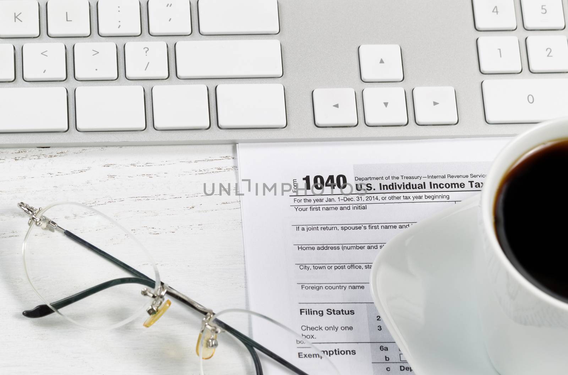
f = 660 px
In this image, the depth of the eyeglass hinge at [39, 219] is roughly 24 centimeters.
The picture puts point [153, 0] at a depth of 25 centimeters.
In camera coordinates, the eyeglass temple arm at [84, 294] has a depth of 24 centimeters.
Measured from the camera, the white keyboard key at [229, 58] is 25 centimeters away.
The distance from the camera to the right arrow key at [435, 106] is 25 centimeters.
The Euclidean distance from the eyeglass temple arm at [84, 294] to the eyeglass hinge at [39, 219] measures 3 centimeters.
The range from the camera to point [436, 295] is 23 centimeters.
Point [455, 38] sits 26 centimeters from the camera.
